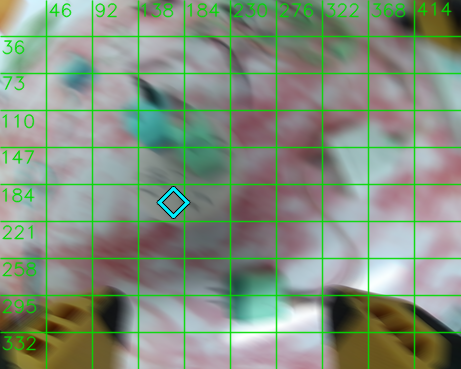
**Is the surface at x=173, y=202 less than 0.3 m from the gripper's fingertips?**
Yes

